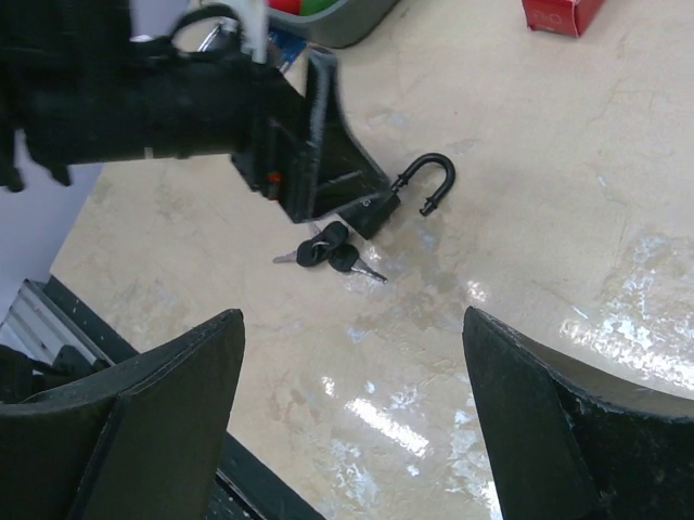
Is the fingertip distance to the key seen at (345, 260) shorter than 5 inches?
no
